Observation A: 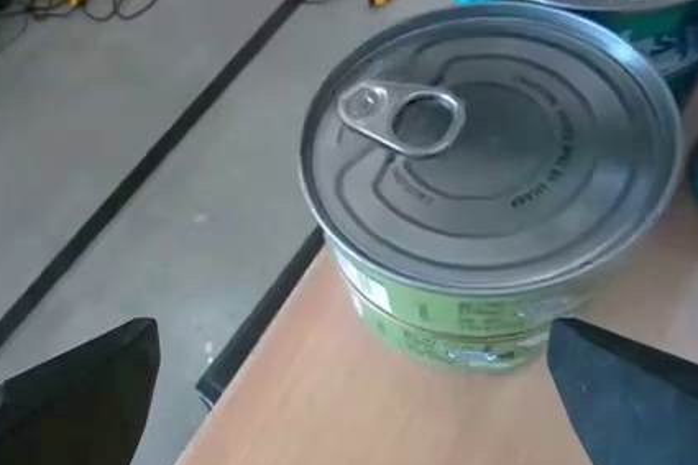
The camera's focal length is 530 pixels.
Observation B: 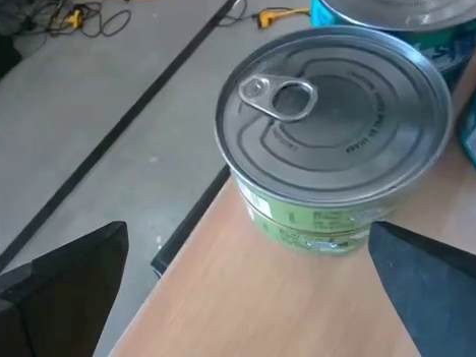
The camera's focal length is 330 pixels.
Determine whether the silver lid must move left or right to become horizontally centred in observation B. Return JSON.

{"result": "left"}

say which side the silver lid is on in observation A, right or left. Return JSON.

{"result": "right"}

